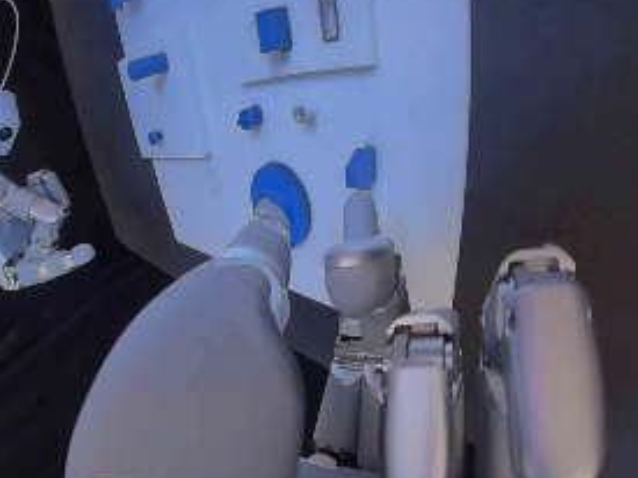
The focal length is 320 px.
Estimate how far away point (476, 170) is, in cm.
16.0
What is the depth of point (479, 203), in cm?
16.7
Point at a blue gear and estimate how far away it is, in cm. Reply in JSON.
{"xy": [274, 182], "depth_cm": 24.8}
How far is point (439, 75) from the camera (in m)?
0.149
